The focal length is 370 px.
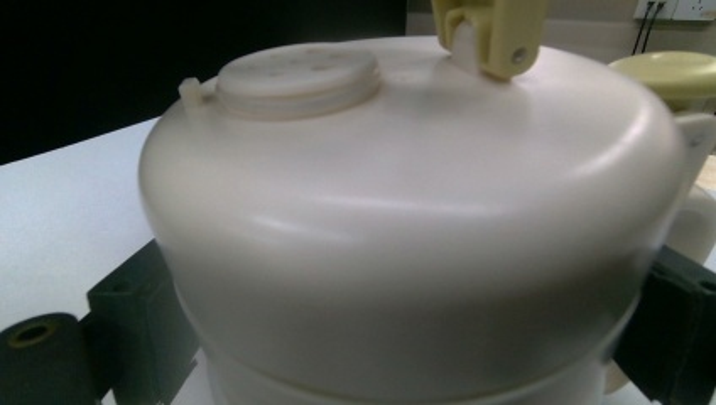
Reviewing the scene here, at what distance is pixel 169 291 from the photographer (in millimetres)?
65

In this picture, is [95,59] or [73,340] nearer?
[73,340]

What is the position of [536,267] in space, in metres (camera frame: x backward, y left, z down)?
(-0.043, -0.021, 0.008)

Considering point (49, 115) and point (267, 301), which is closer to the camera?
point (267, 301)

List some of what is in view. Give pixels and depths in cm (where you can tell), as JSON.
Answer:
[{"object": "yellow hinge", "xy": [493, 34]}, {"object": "round spout", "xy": [294, 78]}, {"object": "cap", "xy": [671, 78]}, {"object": "jug", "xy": [406, 243], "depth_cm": 4.3}]

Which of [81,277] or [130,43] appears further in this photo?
[130,43]

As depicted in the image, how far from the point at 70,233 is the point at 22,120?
491 millimetres

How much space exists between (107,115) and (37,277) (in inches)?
21.50

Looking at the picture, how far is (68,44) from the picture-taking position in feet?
1.86

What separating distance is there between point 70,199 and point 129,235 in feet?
0.27

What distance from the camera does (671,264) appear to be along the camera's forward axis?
2.60 inches

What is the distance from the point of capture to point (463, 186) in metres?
0.05

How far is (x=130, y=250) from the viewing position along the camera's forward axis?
20.9cm

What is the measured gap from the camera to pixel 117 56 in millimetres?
619

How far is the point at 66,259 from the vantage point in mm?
208

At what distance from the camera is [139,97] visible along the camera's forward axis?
663 millimetres

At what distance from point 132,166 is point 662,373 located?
34.2cm

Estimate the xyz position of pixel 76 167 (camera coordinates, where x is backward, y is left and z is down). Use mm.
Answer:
(-305, 235, -29)
